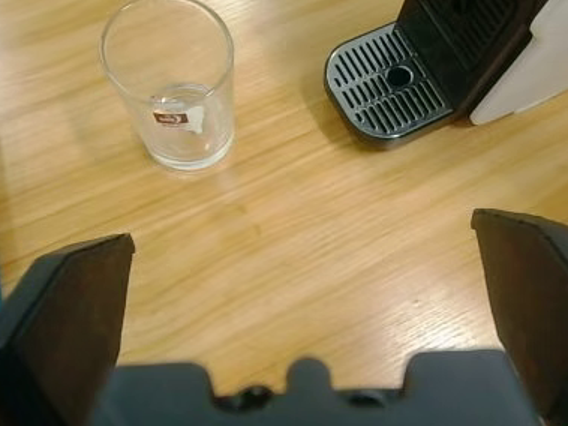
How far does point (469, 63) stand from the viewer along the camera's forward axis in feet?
0.986

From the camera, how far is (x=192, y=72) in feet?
1.137

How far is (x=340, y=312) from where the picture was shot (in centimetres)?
29.6

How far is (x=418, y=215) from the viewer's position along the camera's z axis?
0.327 meters

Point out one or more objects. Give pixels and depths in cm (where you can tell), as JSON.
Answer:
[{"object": "drip tray", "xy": [396, 101], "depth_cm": 32.8}, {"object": "glass", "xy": [168, 80]}]

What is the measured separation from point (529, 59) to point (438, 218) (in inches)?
4.46

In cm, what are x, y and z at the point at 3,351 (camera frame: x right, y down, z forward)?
(-4.6, 2.3, 7.2)

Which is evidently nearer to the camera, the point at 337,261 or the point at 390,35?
the point at 337,261

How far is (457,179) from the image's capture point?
0.340 meters

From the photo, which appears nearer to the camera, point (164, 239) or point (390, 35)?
point (164, 239)

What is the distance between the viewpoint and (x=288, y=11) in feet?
1.250

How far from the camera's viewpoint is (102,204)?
30.9cm

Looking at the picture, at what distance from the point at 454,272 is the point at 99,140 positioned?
10.59 inches

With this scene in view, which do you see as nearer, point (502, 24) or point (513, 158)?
point (502, 24)

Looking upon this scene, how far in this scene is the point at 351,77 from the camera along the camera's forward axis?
0.334m

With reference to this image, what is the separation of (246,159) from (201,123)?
0.063 m

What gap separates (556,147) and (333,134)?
0.181m

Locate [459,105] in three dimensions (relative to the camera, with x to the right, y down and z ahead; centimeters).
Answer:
(12.5, -7.6, 32.6)
